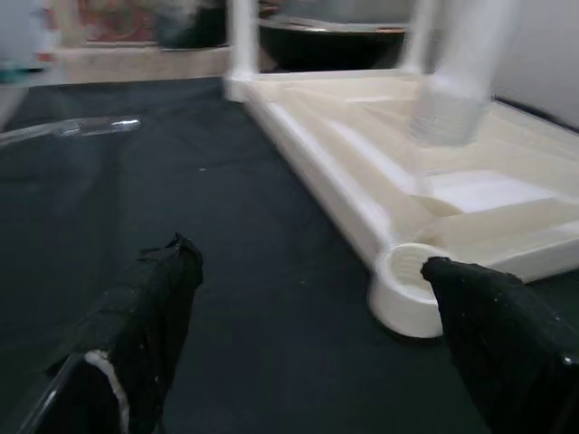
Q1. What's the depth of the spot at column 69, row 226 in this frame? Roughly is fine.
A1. ~33 cm.

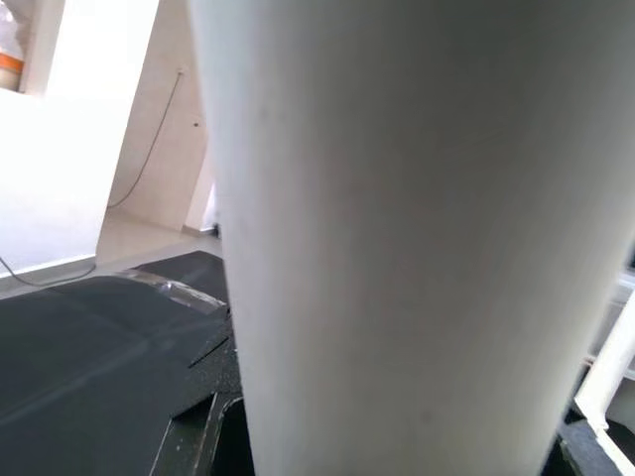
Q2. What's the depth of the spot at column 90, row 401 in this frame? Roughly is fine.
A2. ~34 cm.

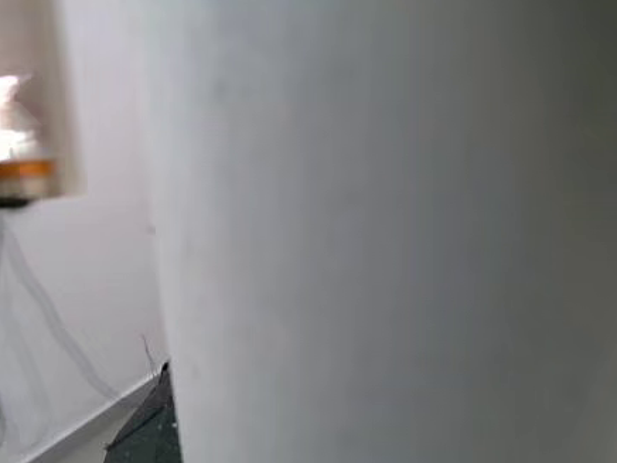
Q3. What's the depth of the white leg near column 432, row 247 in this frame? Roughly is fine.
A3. ~4 cm.

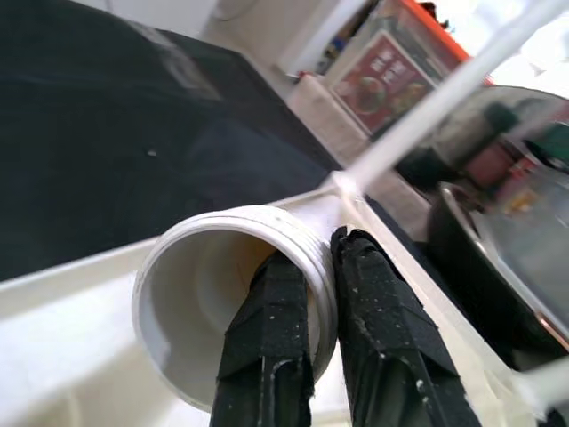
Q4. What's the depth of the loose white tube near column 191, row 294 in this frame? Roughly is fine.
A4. ~11 cm.

